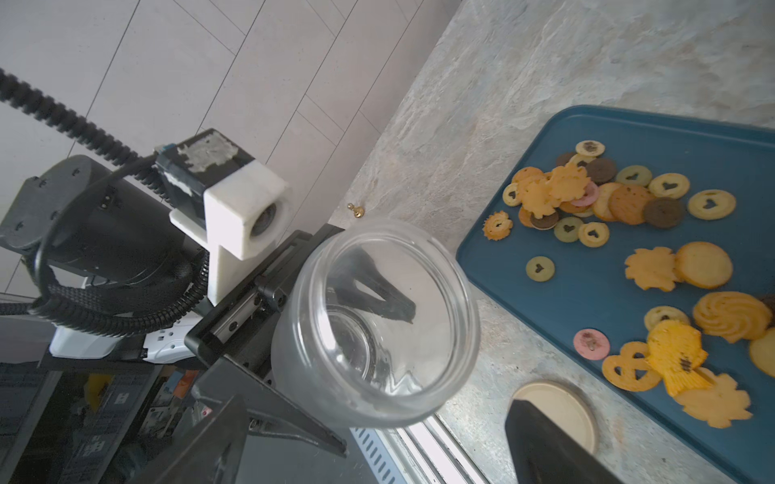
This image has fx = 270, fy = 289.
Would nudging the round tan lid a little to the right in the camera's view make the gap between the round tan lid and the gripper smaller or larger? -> larger
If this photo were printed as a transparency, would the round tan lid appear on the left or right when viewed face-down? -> left
